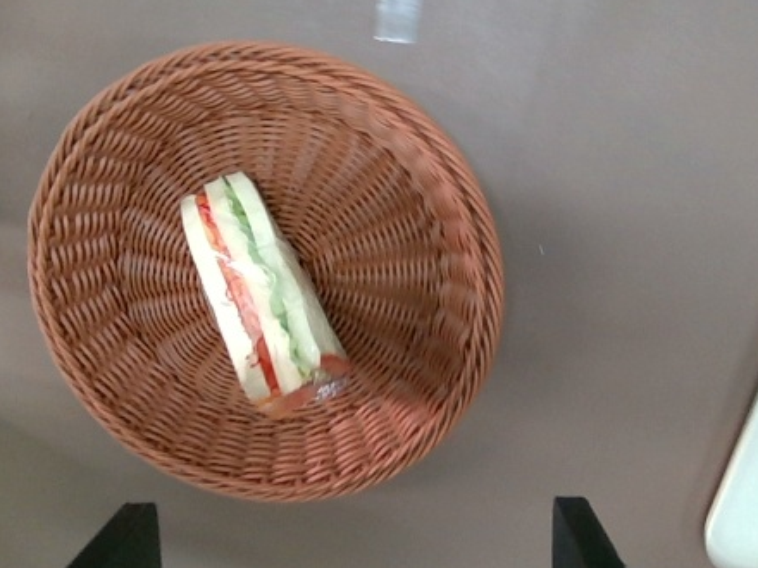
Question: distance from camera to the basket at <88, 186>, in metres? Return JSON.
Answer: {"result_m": 0.42}

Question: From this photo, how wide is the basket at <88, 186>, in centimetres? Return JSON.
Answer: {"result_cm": 30}

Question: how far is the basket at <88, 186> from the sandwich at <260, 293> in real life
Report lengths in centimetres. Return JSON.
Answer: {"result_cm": 14}

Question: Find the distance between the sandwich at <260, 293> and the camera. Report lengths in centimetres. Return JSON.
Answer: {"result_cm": 37}

